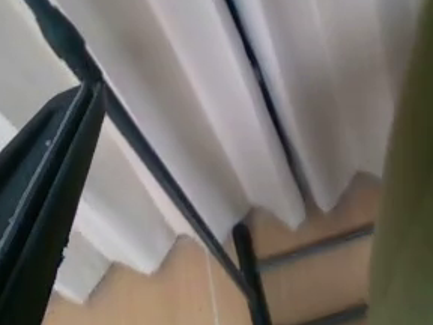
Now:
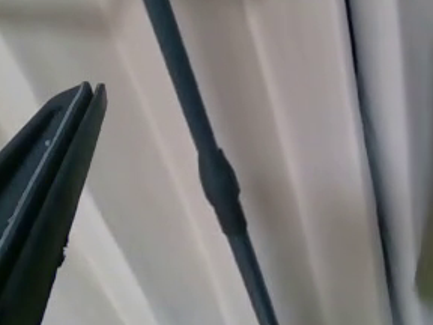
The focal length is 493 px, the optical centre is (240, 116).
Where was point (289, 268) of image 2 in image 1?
[186, 122]
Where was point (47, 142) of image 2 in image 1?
on the gripper
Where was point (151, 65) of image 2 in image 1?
out of view
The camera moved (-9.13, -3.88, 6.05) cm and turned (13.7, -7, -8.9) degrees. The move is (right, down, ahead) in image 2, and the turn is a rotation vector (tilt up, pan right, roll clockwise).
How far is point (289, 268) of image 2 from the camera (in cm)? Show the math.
In image 1: (186, 122)
Lens distortion: small
With the camera's turn undone = (186, 122) rotated by (-13.7, 7, 8.9) degrees = (236, 238)
Disparity in x = 236 - 289 = -53 px
Pixels from centre = 236 - 240 = -4 px
Depth = (focal length · move right - pixels from centre · move ahead) / disparity = (493 · (-9.13) - (-4) · 6.05) / (-53) = (-4501.09 - (-24.2)) / (-53) = -4476.89 / (-53) = 84.5 cm
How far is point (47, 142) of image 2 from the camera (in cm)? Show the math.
In image 1: it moves with the camera, so can't triangulate
Depth by eye ≈ 14.5 cm
